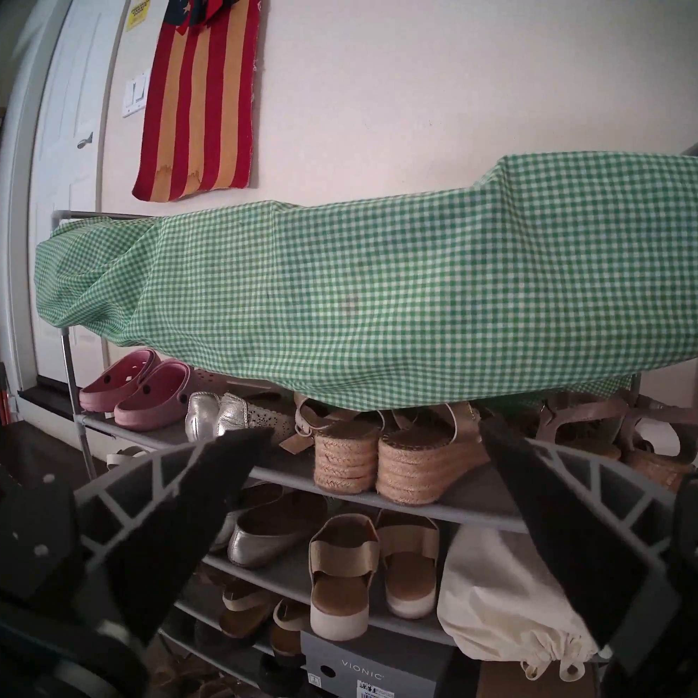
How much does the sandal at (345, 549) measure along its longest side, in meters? Around 0.142 m
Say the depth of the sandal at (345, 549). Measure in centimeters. Around 39.7 cm
